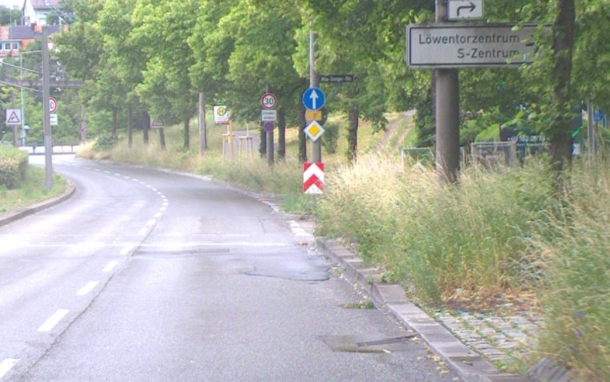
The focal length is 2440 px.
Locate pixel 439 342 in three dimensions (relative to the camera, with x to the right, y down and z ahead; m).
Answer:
(1.13, 1.27, 20.61)

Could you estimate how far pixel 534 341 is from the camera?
1957 cm

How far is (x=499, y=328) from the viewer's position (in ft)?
69.8

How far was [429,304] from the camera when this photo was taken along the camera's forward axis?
24.6 meters

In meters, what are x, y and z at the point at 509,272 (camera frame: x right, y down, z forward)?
(2.04, 0.81, 24.32)

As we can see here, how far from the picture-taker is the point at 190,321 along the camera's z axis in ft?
76.4

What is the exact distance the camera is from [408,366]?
60.3 feet

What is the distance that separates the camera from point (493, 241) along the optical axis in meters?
24.8

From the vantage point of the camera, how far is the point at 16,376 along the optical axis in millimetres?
17294

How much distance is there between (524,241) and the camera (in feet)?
83.3

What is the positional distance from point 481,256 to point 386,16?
1232cm

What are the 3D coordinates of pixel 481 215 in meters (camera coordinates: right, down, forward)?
(1.84, 0.26, 25.47)

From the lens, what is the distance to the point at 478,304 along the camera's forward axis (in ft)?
78.7
